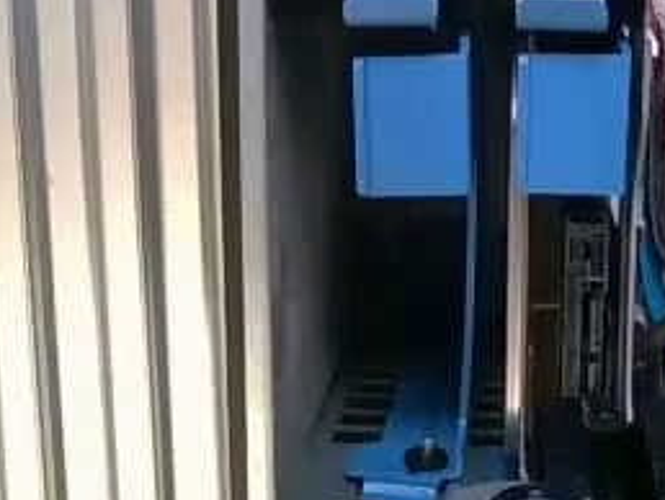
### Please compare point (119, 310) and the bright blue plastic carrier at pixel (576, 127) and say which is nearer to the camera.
bright blue plastic carrier at pixel (576, 127)

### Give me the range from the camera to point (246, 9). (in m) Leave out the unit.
0.175

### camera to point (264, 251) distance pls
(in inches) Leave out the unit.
7.4

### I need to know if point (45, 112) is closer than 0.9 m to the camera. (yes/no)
yes

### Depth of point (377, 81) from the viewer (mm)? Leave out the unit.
187

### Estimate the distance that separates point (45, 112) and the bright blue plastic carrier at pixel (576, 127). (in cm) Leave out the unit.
23.1

